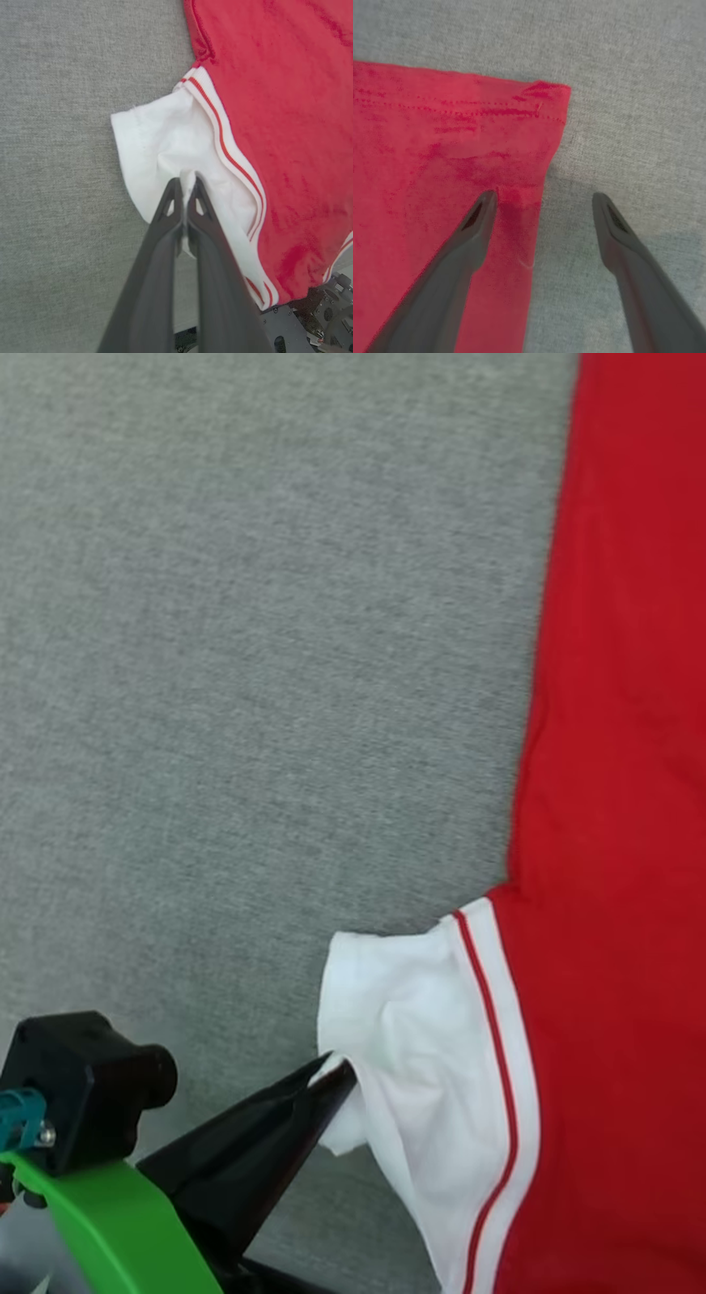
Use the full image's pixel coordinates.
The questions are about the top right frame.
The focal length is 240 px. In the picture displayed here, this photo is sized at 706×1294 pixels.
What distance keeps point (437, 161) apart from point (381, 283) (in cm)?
6.3

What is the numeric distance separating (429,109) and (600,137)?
0.077m

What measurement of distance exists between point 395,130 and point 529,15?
0.078 m

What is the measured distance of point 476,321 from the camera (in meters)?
0.118

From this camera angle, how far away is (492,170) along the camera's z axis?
0.354ft

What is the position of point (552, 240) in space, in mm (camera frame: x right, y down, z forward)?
(11, 31, 114)

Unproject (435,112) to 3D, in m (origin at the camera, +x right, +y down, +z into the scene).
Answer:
(-0.041, -0.028, 0.104)

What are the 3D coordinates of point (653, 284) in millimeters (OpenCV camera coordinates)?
(33, 29, 63)

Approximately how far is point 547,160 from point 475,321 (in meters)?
0.087

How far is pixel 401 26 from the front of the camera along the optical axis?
4.04 inches

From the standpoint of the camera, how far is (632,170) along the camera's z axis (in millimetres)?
111

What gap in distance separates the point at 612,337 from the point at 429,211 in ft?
0.369

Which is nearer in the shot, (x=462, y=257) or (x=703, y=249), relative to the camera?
(x=462, y=257)

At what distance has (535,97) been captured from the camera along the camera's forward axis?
10.6cm

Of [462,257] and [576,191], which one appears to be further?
[576,191]

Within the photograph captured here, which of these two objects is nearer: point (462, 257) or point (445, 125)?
point (462, 257)

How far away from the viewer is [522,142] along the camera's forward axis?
0.106m

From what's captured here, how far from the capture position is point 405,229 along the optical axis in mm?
110

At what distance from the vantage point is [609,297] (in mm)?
118

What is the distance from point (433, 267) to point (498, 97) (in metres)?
0.072

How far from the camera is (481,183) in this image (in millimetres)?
108
